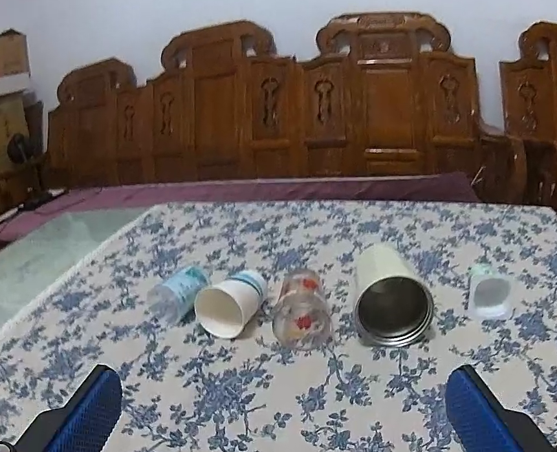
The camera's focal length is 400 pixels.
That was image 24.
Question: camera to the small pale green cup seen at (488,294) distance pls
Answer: approx. 44.4 centimetres

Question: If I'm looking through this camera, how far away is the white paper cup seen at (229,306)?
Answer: approx. 47.1 centimetres

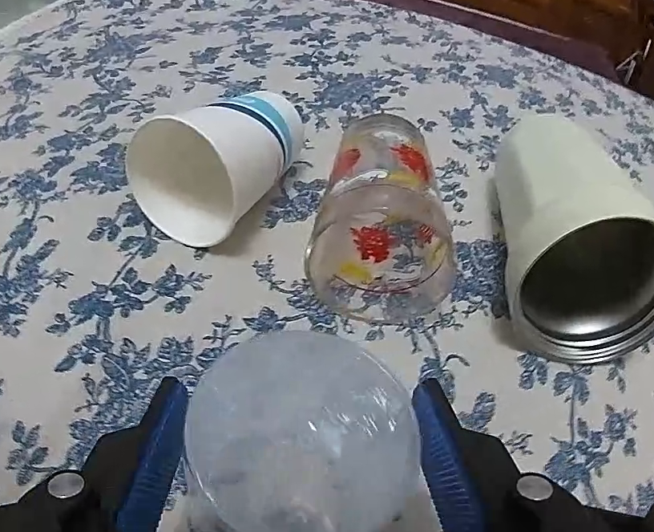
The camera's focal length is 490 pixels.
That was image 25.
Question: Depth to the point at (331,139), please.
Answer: approx. 33.9 centimetres

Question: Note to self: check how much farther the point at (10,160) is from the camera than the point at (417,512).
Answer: approx. 11.3 centimetres

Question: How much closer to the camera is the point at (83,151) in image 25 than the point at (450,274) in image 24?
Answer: 26.6 centimetres

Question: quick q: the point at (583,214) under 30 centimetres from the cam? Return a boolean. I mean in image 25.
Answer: true

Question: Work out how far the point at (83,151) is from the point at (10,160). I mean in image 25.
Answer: approx. 5.6 centimetres

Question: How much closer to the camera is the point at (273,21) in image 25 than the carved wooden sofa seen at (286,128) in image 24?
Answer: 106.7 centimetres

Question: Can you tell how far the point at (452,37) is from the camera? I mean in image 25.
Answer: approx. 55.2 centimetres

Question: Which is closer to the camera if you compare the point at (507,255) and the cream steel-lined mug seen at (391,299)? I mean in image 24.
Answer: the cream steel-lined mug seen at (391,299)

